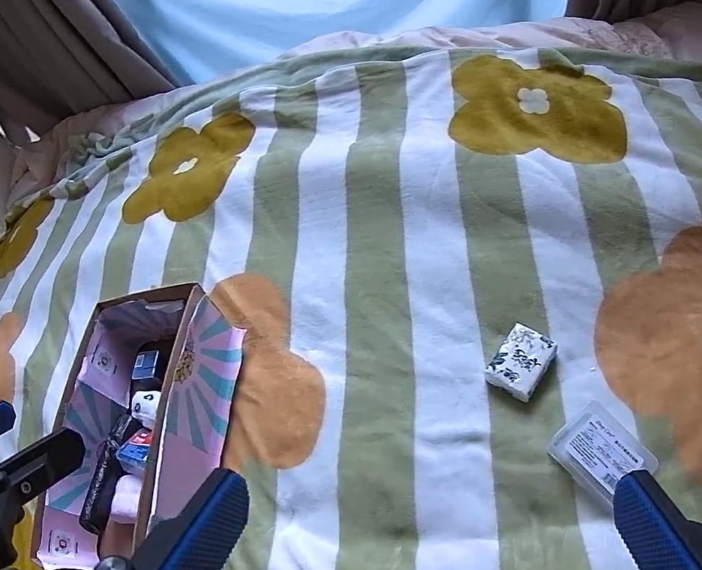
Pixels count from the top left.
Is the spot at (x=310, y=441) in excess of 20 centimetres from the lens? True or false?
True

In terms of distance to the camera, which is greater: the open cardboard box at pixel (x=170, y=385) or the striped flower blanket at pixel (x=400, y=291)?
The striped flower blanket

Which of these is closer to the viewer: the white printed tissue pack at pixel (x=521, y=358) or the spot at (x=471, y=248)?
The white printed tissue pack at pixel (x=521, y=358)

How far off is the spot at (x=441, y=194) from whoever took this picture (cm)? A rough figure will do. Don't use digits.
Fifty centimetres

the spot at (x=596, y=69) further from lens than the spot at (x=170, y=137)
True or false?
False

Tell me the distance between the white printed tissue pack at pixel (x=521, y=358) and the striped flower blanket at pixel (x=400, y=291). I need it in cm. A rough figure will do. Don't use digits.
Fifteen centimetres

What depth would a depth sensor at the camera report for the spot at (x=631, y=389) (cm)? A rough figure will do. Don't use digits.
Thirty-three centimetres

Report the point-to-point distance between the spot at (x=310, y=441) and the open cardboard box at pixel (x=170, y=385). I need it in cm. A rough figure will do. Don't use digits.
Fifteen centimetres

